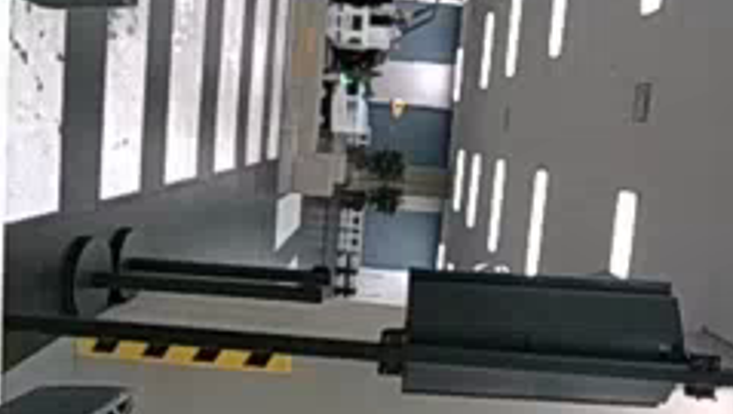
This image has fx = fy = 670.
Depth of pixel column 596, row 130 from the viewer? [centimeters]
508.9
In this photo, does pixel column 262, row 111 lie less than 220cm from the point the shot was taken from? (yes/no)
No
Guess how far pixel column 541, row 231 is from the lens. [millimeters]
6342
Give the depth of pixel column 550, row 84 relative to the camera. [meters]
6.614
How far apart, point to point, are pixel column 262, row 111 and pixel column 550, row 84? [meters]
2.939
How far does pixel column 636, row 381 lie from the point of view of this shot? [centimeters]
171.2
